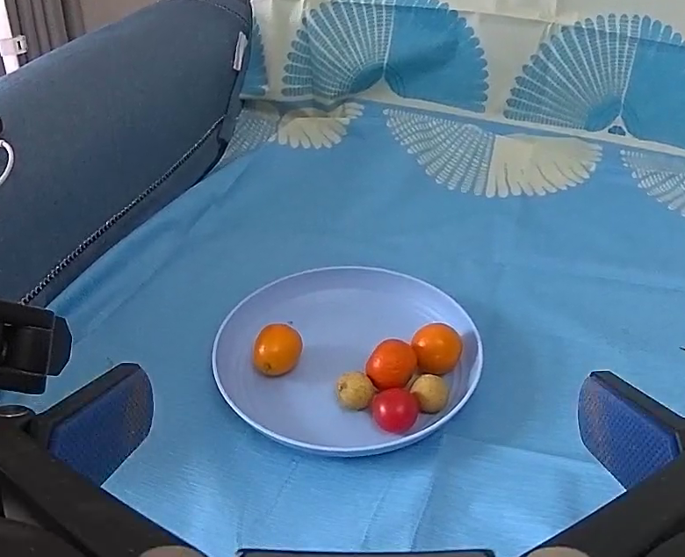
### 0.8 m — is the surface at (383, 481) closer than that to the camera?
Yes.

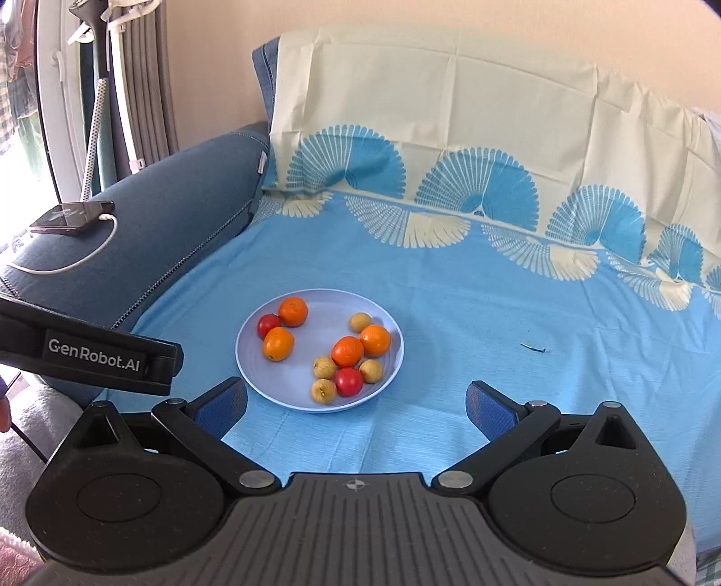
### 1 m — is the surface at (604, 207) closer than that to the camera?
Yes.

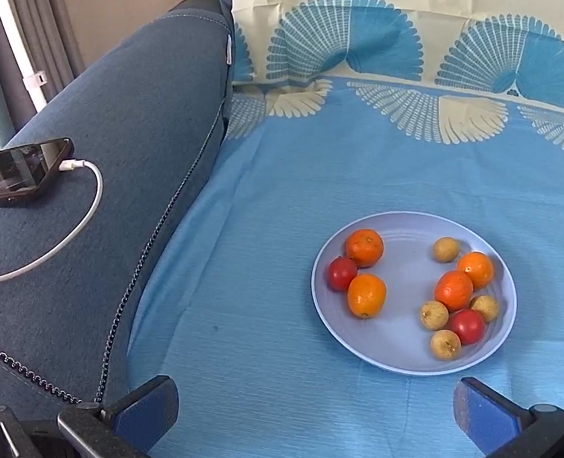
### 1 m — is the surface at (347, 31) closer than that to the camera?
Yes.

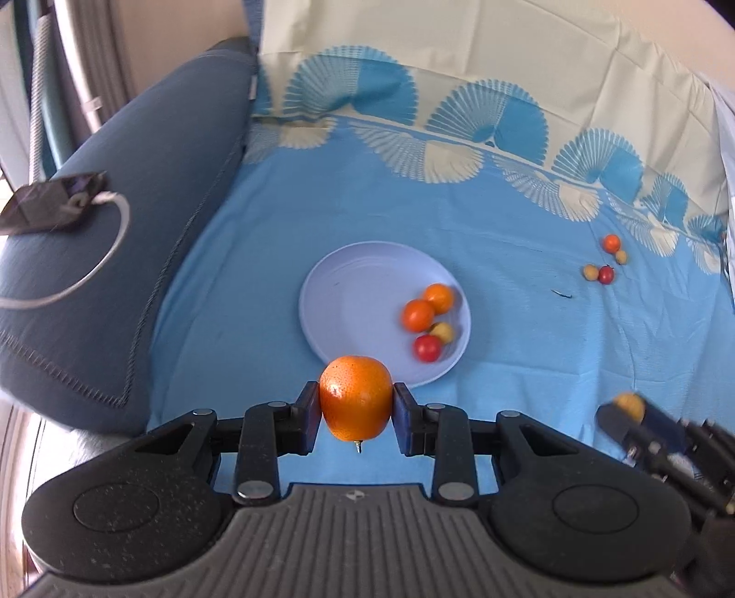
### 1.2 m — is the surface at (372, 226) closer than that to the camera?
Yes.

